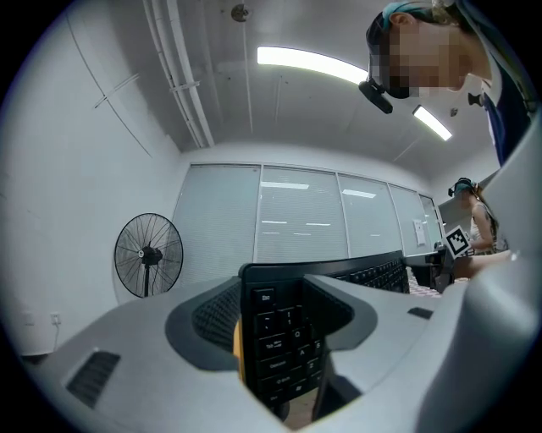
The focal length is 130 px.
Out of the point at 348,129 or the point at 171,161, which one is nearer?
the point at 171,161

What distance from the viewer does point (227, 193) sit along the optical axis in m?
1.426

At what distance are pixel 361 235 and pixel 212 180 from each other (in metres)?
1.967

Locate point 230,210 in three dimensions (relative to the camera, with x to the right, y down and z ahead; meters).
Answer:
(-0.451, -0.086, 1.368)

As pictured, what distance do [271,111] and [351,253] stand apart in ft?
7.825

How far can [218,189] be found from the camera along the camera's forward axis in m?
1.427

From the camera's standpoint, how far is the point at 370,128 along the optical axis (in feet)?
5.905

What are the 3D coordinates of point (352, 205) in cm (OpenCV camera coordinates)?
(107.1, -17.1, 152.6)

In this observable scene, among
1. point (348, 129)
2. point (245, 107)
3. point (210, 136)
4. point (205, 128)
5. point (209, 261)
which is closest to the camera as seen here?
point (209, 261)

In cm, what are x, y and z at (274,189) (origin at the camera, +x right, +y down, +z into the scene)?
(3.6, -34.5, 149.5)

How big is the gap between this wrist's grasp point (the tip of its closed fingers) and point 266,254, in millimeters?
1198

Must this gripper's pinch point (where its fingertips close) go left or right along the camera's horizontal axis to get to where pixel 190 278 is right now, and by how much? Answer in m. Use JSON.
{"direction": "left", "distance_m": 0.840}

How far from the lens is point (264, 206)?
4.642 ft

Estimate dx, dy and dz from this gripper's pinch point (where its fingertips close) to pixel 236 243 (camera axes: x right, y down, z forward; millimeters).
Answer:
(-366, 214, 1158)

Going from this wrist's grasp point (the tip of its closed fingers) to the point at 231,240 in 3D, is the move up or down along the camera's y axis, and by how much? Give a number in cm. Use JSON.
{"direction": "down", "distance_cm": 18.1}

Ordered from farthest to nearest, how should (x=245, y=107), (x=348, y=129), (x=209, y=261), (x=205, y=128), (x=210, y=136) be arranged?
(x=348, y=129) → (x=245, y=107) → (x=210, y=136) → (x=205, y=128) → (x=209, y=261)

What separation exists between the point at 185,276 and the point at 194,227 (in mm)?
529

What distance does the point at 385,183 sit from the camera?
1.744 meters

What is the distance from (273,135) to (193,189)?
1375mm

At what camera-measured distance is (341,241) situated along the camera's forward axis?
4.482 ft

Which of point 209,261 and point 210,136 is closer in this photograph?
point 209,261

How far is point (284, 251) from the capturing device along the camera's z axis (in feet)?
4.223

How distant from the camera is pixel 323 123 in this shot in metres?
1.877

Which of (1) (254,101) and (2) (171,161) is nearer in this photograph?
(2) (171,161)

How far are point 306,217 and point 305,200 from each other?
0.728ft

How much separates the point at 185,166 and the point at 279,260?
168.8 cm

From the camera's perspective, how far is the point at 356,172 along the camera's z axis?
1.705m
